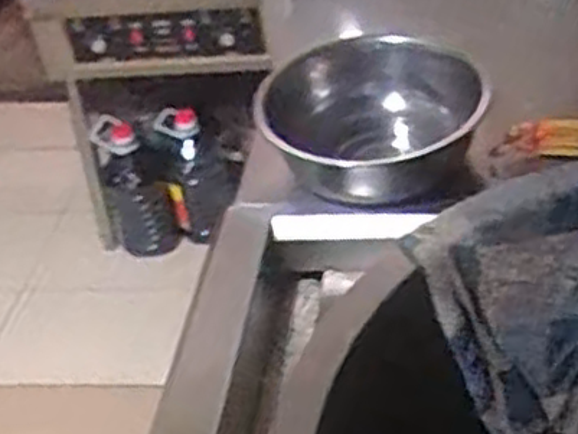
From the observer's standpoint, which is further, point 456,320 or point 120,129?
point 120,129

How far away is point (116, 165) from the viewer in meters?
2.134

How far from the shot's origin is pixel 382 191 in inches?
38.10

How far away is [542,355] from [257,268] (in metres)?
0.366

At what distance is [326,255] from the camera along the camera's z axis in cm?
100.0

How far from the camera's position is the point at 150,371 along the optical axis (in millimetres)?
2358

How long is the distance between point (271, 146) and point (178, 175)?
3.711ft

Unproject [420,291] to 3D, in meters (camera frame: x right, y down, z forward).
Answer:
(0.112, 0.064, 0.766)

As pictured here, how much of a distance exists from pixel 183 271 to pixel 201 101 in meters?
0.426

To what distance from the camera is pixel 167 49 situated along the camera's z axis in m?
1.848

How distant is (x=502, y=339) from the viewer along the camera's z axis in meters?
0.812

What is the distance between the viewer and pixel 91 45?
187.2cm

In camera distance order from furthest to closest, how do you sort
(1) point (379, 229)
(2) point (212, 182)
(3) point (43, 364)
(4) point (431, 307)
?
(3) point (43, 364) → (2) point (212, 182) → (1) point (379, 229) → (4) point (431, 307)

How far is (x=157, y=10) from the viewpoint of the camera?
1829 mm

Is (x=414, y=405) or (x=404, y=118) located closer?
(x=414, y=405)

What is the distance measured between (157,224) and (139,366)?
41.8 cm

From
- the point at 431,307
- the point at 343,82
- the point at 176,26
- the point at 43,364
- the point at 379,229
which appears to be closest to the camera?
the point at 431,307

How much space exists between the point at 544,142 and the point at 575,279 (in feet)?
0.767

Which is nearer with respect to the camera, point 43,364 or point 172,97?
point 172,97

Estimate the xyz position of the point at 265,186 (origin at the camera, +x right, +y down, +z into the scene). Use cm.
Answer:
(-2.6, -3.5, 104.8)

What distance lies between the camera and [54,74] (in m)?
1.988

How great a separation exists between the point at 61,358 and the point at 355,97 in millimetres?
1597

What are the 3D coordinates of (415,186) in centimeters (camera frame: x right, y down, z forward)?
(13.5, -3.2, 95.6)
